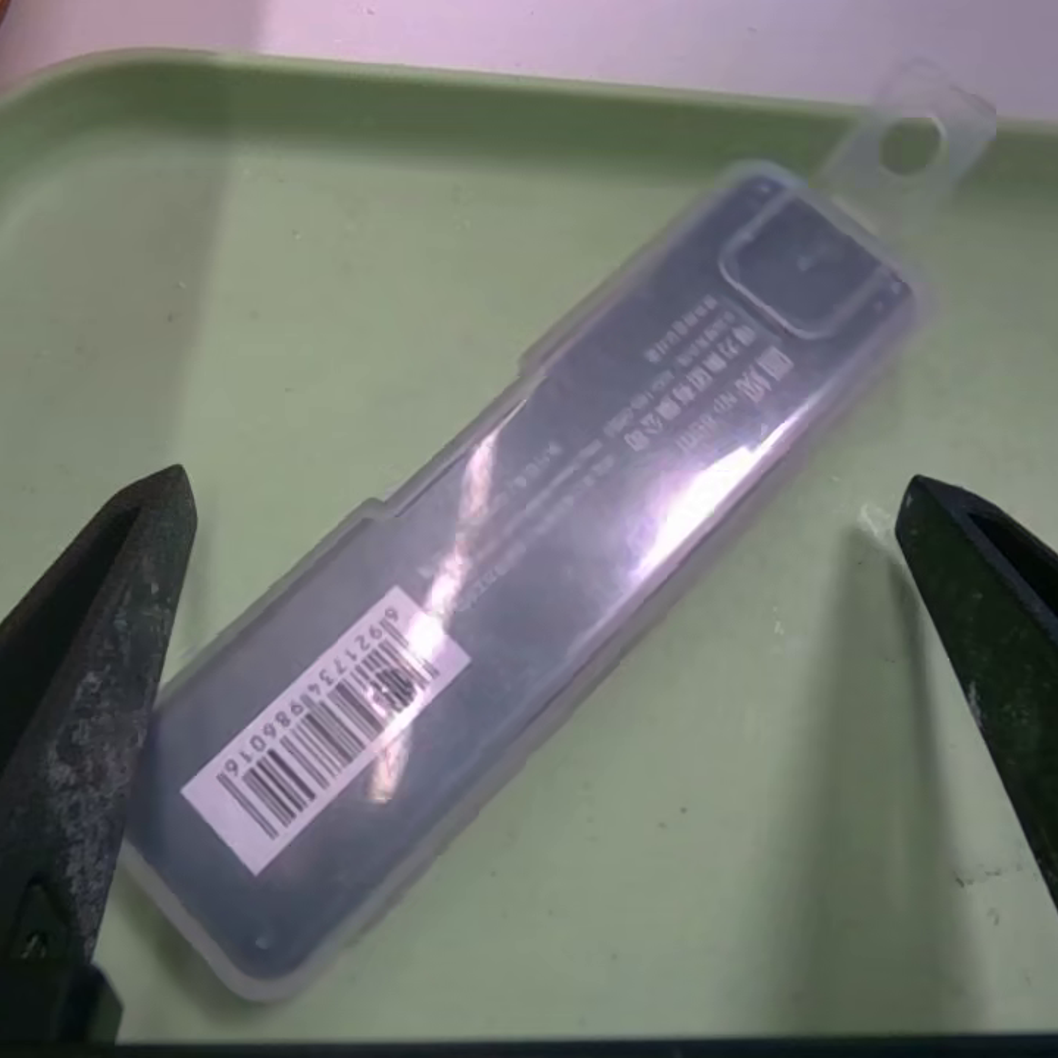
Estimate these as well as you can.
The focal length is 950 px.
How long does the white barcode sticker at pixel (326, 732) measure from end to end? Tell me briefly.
A ruler laid along the white barcode sticker at pixel (326, 732) would read about 0.03 meters.

